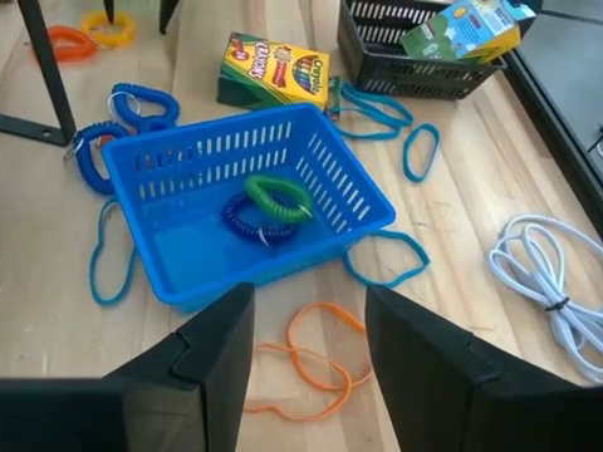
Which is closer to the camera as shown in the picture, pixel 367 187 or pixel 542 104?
pixel 367 187

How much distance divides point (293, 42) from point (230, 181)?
21.9 centimetres

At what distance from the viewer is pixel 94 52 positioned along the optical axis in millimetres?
362

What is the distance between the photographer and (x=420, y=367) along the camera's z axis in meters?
0.07

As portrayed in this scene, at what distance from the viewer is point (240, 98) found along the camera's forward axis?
1.176 ft

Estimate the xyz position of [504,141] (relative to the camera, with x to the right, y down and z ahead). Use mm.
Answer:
(209, -88, 433)

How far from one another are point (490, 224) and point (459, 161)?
0.07m

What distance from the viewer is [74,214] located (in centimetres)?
26.8

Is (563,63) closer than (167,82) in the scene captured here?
No

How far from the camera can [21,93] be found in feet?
1.03

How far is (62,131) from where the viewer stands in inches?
11.31

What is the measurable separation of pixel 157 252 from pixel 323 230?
0.12 m

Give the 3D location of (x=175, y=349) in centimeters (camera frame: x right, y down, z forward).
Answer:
(-2.1, 2.1, 6.6)

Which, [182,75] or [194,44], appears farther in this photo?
[194,44]

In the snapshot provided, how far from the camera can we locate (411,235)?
330mm

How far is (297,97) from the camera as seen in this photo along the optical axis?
35.4 centimetres

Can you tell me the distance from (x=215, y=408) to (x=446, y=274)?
0.28 m

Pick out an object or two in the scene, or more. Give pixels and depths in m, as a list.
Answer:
- blue tray [195, 263]: 0.267 m
